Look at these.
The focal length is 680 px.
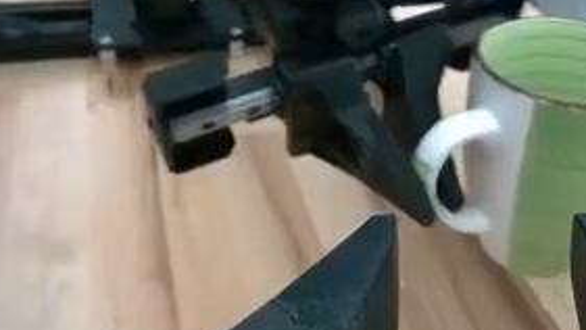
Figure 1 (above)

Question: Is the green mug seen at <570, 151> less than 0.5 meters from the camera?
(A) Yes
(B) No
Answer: A

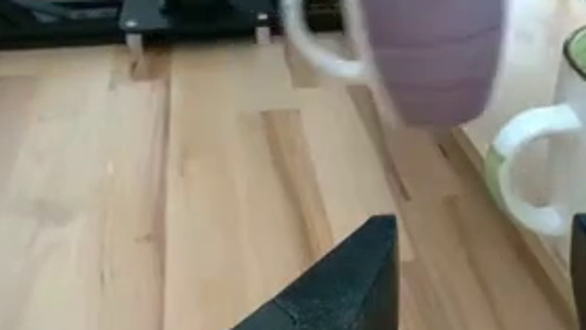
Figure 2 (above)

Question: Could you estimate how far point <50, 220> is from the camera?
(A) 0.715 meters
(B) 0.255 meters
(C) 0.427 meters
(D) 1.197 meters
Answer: C

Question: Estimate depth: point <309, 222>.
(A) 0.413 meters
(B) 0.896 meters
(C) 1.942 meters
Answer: A

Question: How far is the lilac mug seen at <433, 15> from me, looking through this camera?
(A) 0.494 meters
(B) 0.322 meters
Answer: B

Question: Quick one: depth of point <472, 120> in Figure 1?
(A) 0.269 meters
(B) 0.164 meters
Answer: A

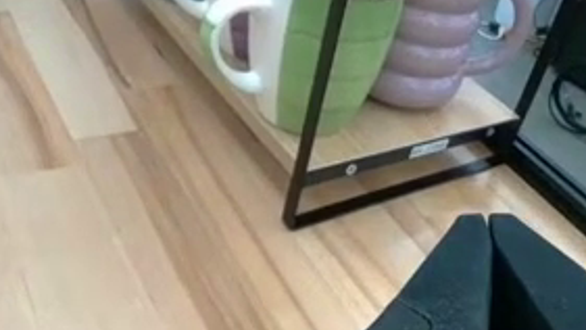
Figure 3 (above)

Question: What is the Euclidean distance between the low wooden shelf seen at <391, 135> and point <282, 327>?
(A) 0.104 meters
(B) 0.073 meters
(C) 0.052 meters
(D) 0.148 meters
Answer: D

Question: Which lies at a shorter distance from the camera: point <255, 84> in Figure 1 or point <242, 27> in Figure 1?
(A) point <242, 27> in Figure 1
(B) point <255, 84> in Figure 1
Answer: B

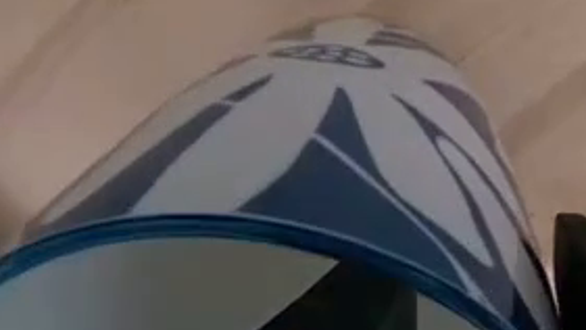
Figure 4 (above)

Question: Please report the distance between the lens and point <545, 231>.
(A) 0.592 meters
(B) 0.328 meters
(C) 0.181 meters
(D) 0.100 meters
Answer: C

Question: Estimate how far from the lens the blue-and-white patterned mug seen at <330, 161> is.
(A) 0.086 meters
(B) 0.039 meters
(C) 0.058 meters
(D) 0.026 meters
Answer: A

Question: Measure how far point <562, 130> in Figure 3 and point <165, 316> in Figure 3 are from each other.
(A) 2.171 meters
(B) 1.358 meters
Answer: A

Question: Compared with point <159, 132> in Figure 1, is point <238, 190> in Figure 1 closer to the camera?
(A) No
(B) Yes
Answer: A

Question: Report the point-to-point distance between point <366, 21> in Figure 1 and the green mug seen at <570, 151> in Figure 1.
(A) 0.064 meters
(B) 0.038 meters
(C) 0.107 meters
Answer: C

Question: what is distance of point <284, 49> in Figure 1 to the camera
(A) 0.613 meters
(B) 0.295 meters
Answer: B

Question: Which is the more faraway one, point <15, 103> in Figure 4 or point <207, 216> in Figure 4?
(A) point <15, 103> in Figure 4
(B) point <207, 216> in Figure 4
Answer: A

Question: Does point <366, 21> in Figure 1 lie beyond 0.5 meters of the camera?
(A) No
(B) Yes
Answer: A

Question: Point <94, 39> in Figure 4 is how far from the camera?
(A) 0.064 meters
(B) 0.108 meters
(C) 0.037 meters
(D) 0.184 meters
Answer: D

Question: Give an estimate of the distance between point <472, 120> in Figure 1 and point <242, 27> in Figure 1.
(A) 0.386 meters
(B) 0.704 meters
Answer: A

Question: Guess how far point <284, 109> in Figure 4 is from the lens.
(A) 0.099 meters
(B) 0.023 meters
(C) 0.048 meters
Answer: A

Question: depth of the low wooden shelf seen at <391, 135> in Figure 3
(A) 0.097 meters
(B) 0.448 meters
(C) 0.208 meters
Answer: B

